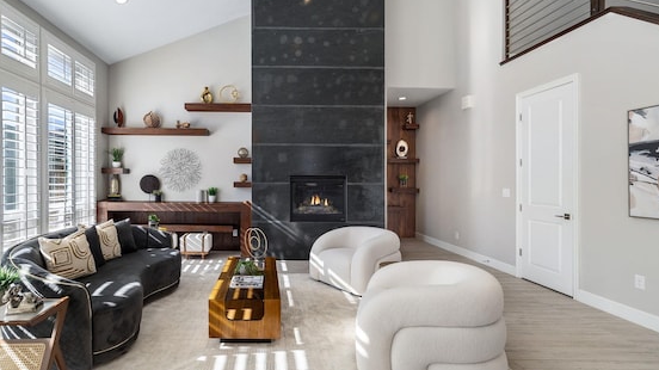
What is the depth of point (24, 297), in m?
2.125
